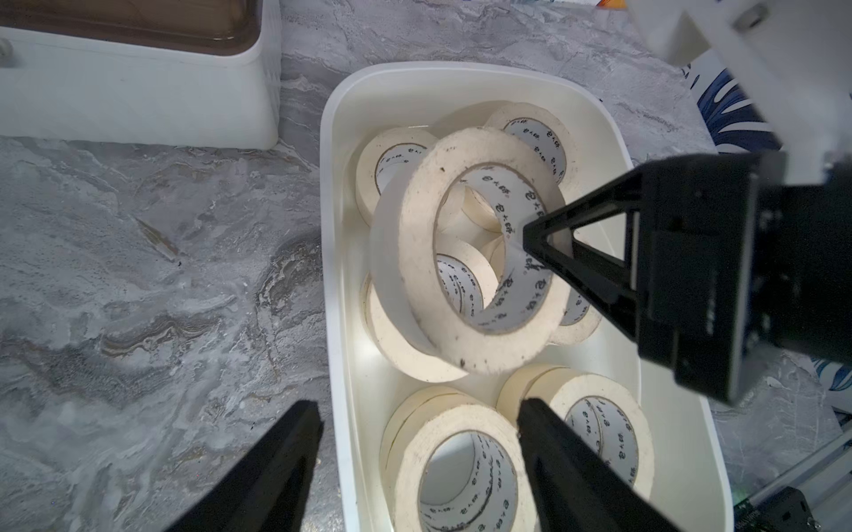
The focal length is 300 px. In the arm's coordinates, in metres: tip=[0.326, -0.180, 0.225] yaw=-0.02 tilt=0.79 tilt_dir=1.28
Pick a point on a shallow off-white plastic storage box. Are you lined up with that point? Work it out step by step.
Shallow off-white plastic storage box: at (445, 96)
Spot straight below the gripper: (362, 369)
Error right in the image ≈ 0.069 m
Error up in the image ≈ 0.261 m
Image right, in the arm's axes = (cos(yaw), sin(yaw)) = (cos(-0.02), sin(-0.02)) = (1.000, -0.020)
Image up, in the arm's axes = (-sin(yaw), cos(yaw)) = (0.020, 1.000)
Move = error right × image right + error up × image up = 0.069 × (1.000, -0.020) + 0.261 × (0.020, 1.000) = (0.074, 0.260) m
Target = tip + move = (0.326, -0.180) + (0.074, 0.260) = (0.400, 0.080) m
Length of the move = √(0.074² + 0.260²) = 0.270 m
Lined up (within 0.02 m)? 0.270 ≥ 0.02, so no
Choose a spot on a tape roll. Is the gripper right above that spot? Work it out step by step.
Tape roll: at (451, 460)
Spot straight below the gripper: (362, 369)
Error right in the image ≈ 0.089 m
Error up in the image ≈ -0.080 m
Image right, in the arm's axes = (cos(yaw), sin(yaw)) = (cos(-0.02), sin(-0.02)) = (1.000, -0.020)
Image up, in the arm's axes = (-sin(yaw), cos(yaw)) = (0.020, 1.000)
Move = error right × image right + error up × image up = 0.089 × (1.000, -0.020) + (-0.080) × (0.020, 1.000) = (0.087, -0.082) m
Target = tip + move = (0.326, -0.180) + (0.087, -0.082) = (0.413, -0.262) m
Length of the move = √(0.087² + (-0.082)²) = 0.120 m
Lined up (within 0.02 m)? 0.120 ≥ 0.02, so no
